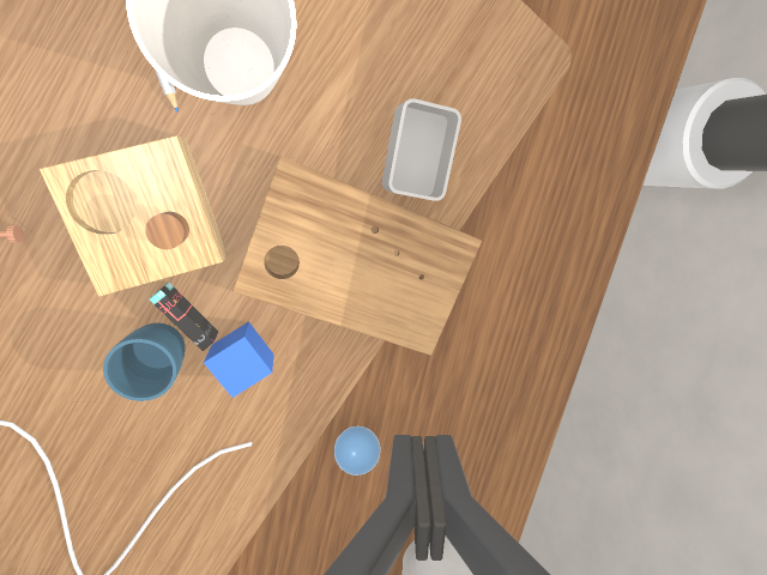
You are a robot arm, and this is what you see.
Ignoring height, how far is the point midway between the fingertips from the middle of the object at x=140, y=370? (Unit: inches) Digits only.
6.0

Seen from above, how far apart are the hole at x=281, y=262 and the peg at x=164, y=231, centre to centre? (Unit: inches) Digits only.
3.0

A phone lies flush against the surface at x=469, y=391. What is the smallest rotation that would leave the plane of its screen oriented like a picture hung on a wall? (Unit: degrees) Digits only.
90

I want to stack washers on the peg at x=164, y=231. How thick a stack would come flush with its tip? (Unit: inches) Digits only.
0.6

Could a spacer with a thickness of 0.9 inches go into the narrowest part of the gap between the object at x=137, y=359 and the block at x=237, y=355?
Nope

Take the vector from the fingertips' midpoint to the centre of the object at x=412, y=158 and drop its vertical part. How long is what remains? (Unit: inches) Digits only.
4.1

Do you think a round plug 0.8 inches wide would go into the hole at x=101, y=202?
Yep

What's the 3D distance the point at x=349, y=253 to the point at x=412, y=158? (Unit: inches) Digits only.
3.5

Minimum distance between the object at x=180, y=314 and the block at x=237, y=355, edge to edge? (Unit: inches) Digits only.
0.2

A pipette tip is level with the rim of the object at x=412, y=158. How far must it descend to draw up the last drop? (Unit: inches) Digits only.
0.9

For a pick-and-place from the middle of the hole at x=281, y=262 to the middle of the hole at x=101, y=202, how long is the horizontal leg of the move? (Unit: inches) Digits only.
4.8

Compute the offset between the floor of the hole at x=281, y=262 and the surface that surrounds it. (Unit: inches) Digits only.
0.6

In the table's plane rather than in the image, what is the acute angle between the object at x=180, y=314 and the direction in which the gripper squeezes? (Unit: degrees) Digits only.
52

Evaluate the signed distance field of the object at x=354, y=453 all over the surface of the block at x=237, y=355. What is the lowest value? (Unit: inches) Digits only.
3.5

